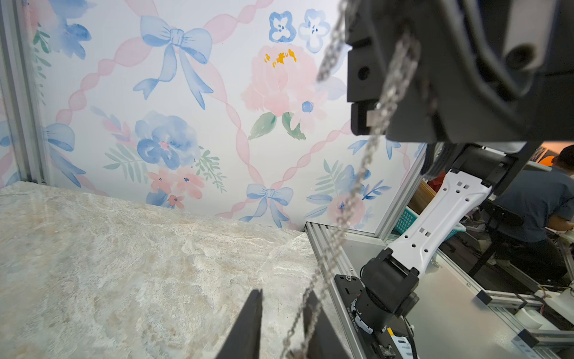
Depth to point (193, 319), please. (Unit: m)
approximately 0.316 m
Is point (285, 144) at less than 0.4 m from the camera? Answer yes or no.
no
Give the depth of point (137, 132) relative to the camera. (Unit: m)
approximately 0.487 m
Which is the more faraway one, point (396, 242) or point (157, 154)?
point (157, 154)
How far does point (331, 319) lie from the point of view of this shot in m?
approximately 0.391 m
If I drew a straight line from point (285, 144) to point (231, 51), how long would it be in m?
approximately 0.238 m
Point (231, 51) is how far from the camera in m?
approximately 0.447 m
